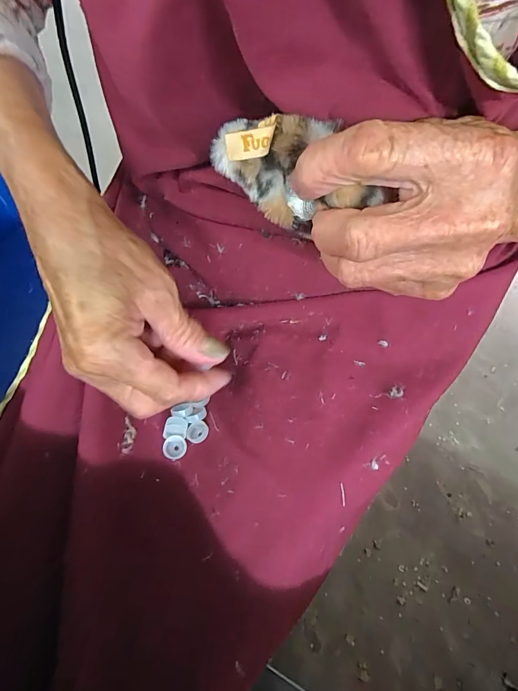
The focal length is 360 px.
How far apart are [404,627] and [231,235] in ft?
2.764

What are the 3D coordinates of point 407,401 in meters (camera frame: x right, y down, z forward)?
(0.094, 0.035, 0.230)

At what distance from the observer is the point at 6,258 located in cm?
104.9

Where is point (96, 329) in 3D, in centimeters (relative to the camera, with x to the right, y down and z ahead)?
(-7.5, -0.7, 16.9)

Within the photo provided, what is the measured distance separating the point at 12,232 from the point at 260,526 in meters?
1.198

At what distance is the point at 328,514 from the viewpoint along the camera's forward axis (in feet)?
0.685

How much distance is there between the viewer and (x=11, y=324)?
1.012 metres

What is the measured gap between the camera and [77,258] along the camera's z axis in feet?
0.557

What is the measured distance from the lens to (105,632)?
205 millimetres

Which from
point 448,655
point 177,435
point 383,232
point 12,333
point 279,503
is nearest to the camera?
point 383,232

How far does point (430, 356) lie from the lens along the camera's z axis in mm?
241

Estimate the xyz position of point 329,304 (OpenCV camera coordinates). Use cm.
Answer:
(4.8, -2.8, 24.4)

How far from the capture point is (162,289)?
188 millimetres

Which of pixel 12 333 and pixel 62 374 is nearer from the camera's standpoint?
pixel 62 374

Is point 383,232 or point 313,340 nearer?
point 383,232

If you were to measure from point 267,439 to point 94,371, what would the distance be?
0.110 m

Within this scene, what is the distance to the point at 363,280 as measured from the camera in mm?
163

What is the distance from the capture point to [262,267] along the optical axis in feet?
0.802

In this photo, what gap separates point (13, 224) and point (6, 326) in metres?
0.318

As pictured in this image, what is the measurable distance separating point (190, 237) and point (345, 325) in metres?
0.126

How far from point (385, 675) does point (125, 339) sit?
852 mm

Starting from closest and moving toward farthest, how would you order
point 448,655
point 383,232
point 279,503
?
point 383,232, point 279,503, point 448,655

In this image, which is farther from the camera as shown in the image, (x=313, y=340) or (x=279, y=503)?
(x=313, y=340)
